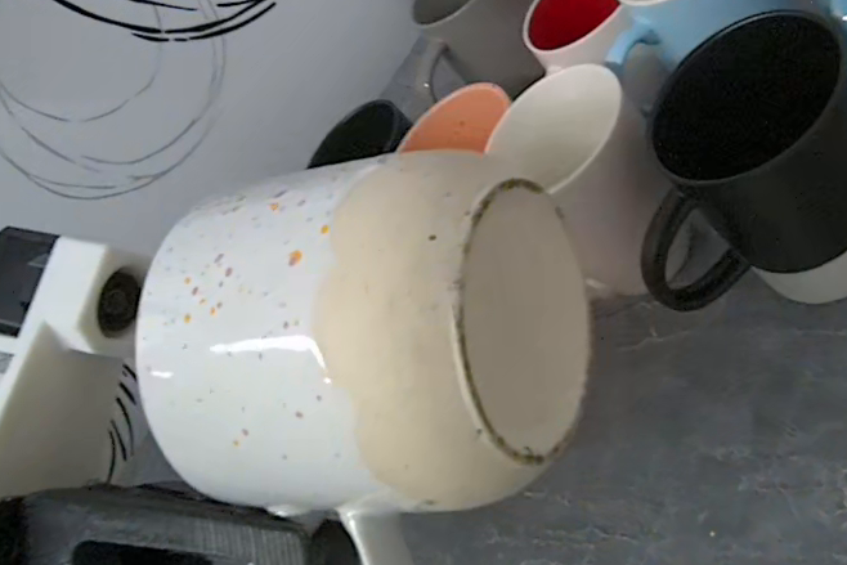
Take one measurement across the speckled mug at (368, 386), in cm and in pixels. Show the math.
Real size ≈ 11.3 cm
Edge pixels: (183, 476), (583, 284)
Size in the image = √((583 - 183)² + (476 - 284)²) = 444 px
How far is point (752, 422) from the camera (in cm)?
38.7
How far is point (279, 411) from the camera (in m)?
0.200
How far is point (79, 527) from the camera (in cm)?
23.0
